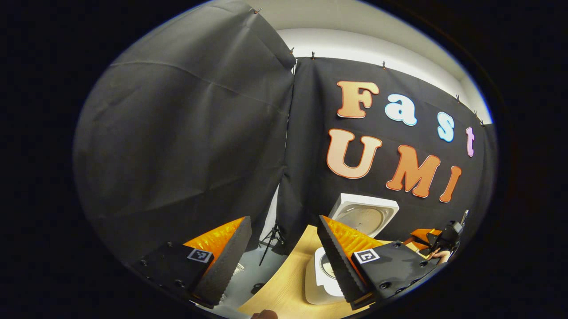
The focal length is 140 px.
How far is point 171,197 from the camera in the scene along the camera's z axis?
11.88 inches

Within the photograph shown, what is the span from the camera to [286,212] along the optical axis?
108.0cm

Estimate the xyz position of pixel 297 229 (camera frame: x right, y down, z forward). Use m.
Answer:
(0.126, 0.685, 1.117)

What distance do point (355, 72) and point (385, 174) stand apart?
0.815 meters

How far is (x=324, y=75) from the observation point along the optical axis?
33.02 inches

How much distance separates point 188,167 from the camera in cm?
35.5

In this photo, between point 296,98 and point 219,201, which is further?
point 296,98

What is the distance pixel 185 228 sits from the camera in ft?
1.175

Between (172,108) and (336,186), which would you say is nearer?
(172,108)

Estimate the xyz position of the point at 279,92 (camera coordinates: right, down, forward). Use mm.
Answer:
(-27, -474, 769)

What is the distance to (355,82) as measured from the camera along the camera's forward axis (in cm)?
73.8

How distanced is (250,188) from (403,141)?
0.982 metres

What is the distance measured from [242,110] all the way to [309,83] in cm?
66.6

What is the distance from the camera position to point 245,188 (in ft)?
2.317

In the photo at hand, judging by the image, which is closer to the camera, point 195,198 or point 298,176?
point 195,198

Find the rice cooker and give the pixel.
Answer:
(316, 283)

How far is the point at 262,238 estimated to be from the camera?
1246 millimetres

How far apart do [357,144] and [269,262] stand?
4.829ft
